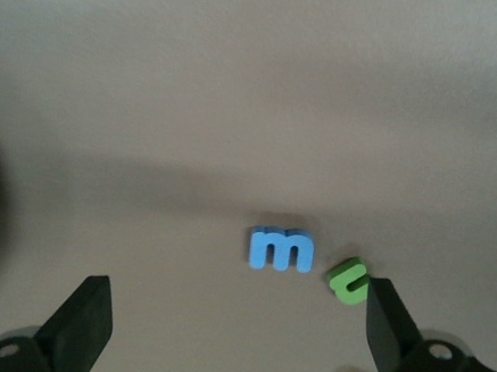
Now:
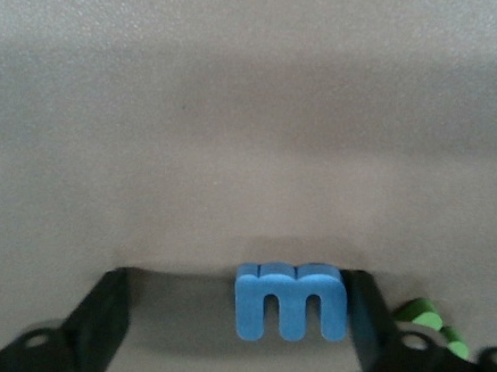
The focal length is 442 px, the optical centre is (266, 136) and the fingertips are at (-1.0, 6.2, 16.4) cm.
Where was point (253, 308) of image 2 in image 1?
[260, 251]
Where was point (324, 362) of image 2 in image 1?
[295, 284]
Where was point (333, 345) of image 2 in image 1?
[302, 274]
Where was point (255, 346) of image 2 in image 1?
[257, 271]
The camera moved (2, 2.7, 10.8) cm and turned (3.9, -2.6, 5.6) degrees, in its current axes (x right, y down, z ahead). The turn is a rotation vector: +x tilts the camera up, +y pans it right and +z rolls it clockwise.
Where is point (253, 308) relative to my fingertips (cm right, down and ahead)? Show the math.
Same point in image 1: (260, 251)
Lens distortion: small
With the camera's turn undone = (260, 251) rotated by (-3.9, 2.6, -5.6) degrees = (293, 283)
Parallax in x = 293 - 253 = 40 px
Pixels from centre = 293 - 266 = 27 px
Depth = (focal length · move right - pixels from centre · move ahead) / parallax = (442 · 2 - 27 · 10.8) / 40 = (884 - 291.6) / 40 = 592.4 / 40 = 14.8 cm
Right of the camera = (x - centre x) · depth / focal length = (253 - 266) · 14.8 / 442 = -0.4 cm
Down from the camera = (y - centre y) · depth / focal length = (308 - 136) · 14.8 / 442 = 5.8 cm
Offset = (right, down, depth) - fingertips = (-0.4, 5.8, 14.8) - (-1.0, 6.2, 16.4) = (0.6, -0.4, -1.6) cm
Is that point where the fingertips would close? yes
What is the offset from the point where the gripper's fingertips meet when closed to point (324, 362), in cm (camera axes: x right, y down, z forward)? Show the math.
Same point in image 1: (295, 284)
Lens distortion: small
With the camera's turn undone = (295, 284) rotated by (-3.9, 2.6, -5.6) degrees = (332, 314)
Parallax in y = 314 - 362 = -48 px
Pixels from centre = 314 - 136 = 178 px
Depth = (focal length · move down - pixels from centre · move ahead) / parallax = (442 · 2.7 - 178 · 10.8) / (-48) = (1193.4 - 1922.4) / (-48) = -729 / (-48) = 15.2 cm
Right of the camera = (x - centre x) · depth / focal length = (324 - 266) · 15.2 / 442 = 2.0 cm
Down from the camera = (y - centre y) · depth / focal length = (362 - 136) · 15.2 / 442 = 7.8 cm
Offset = (right, down, depth) - fingertips = (2.0, 7.8, 15.2) - (-1.0, 6.2, 16.4) = (3.0, 1.6, -1.2) cm
Is that point where the fingertips would close? maybe
